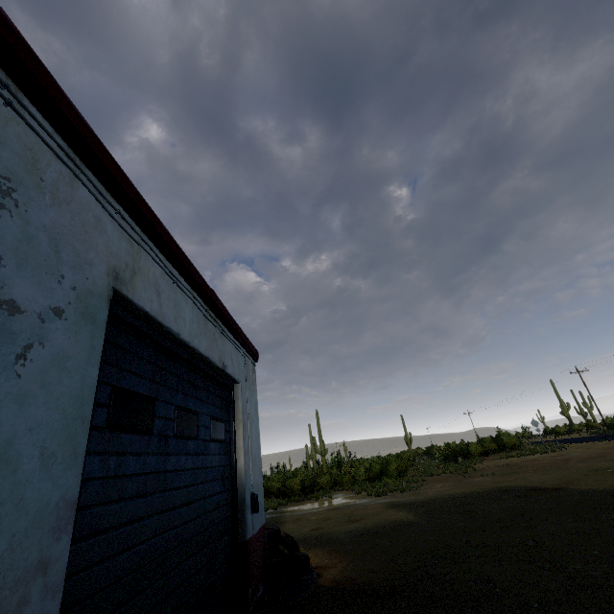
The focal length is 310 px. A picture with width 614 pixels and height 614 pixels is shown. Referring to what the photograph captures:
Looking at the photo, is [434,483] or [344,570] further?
[434,483]

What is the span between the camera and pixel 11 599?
1362 mm

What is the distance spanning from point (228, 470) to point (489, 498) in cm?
1099

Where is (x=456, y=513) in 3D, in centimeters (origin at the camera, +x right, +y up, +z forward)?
(461, -638, 948)

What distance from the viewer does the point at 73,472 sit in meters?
1.78

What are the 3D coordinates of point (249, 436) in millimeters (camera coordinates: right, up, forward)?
(-1050, -2392, 5648)

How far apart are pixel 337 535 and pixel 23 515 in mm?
9790

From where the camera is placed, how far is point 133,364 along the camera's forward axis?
2811 mm

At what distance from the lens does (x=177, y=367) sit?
11.9 feet

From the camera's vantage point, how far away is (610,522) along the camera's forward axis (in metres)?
6.38

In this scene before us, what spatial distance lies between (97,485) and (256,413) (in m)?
4.53

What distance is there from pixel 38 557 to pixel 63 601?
0.55m

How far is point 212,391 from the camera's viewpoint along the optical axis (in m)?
4.66

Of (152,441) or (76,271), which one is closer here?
(76,271)

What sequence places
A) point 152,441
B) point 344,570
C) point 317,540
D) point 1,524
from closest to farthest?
point 1,524
point 152,441
point 344,570
point 317,540

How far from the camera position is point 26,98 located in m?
1.88

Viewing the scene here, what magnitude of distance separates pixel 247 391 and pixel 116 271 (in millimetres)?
4027

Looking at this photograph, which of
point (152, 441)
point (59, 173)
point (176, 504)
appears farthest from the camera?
point (176, 504)

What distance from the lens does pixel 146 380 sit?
2.97m

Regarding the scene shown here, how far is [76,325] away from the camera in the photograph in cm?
198

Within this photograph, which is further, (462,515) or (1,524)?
(462,515)

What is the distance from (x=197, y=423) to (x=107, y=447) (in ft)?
5.52

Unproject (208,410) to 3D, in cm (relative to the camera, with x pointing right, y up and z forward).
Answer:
(-141, -148, 439)
